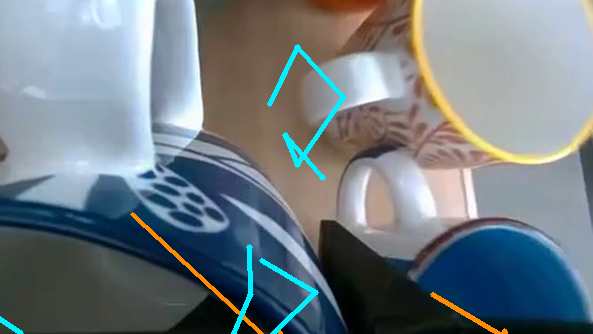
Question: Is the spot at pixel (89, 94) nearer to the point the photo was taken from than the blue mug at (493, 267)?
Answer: yes

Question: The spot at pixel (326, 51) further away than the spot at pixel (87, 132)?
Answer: yes

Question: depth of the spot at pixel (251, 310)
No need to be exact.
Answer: about 2 inches

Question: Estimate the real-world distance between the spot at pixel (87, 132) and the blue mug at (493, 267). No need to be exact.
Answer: about 6 inches

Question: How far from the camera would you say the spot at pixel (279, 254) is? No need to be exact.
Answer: about 3 inches

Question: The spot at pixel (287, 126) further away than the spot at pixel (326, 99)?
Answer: yes

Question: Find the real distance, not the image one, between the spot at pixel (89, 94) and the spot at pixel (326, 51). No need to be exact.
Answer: about 8 inches

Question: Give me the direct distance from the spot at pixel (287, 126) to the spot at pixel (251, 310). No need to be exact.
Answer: about 7 inches

